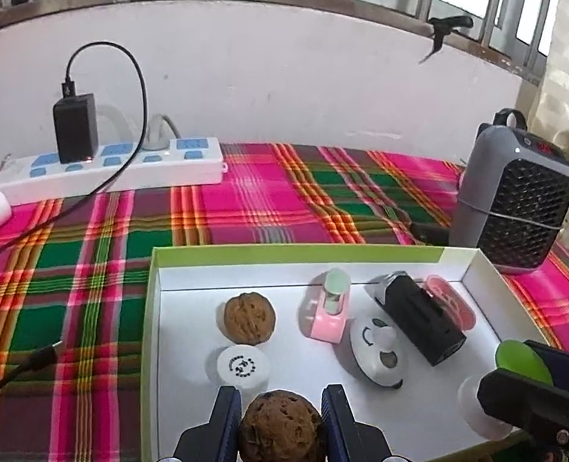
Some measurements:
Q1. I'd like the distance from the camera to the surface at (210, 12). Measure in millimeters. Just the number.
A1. 420

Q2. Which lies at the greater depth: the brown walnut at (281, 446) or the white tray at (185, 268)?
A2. white tray

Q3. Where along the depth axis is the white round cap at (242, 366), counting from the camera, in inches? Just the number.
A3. 6.5

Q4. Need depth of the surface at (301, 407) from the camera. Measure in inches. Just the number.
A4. 3.8

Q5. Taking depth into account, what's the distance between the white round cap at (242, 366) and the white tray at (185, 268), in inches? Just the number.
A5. 3.1

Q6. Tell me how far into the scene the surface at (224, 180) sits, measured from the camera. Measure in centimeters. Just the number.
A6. 37.6

